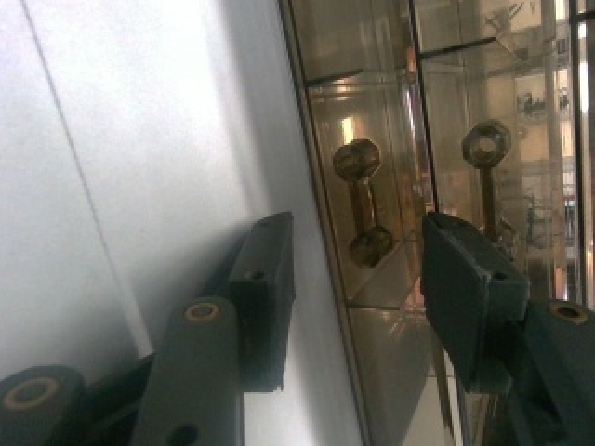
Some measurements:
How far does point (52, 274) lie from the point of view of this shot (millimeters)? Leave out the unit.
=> 65
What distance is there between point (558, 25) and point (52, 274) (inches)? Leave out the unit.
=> 4.2
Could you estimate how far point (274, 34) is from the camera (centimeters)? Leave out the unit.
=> 11.2
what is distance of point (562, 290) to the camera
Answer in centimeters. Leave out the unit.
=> 8.9
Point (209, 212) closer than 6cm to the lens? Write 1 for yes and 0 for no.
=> 0
